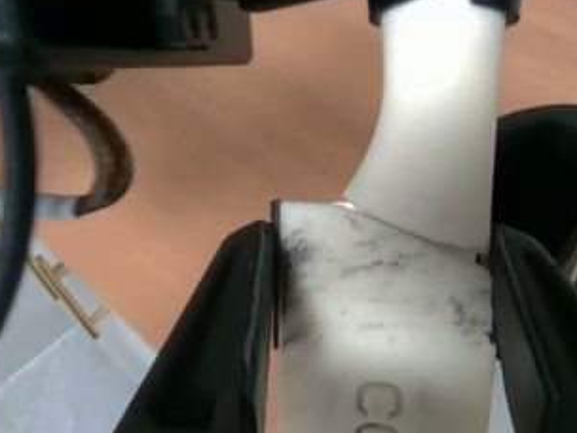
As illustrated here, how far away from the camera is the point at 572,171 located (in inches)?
10.21

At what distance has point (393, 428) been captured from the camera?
15.1 centimetres

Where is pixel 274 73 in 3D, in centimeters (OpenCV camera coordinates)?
(-1.3, -14.7, 65.1)

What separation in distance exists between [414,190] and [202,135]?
0.464m

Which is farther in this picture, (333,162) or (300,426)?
(333,162)

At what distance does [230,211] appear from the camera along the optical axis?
52.3 centimetres

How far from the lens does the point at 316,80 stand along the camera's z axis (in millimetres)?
632

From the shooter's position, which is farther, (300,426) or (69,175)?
(69,175)

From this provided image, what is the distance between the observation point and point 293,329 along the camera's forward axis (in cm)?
15.4

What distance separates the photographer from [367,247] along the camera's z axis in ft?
0.516

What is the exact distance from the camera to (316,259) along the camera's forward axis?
0.158 metres

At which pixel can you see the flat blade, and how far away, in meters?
[384, 354], 0.152 meters

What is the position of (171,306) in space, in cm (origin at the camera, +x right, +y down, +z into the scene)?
(-8.6, 6.7, 46.6)

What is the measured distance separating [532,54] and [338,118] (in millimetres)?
207

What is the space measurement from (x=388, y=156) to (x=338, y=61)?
520 mm

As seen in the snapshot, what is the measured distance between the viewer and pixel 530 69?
60.0 cm

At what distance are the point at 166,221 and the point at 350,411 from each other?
39.6cm
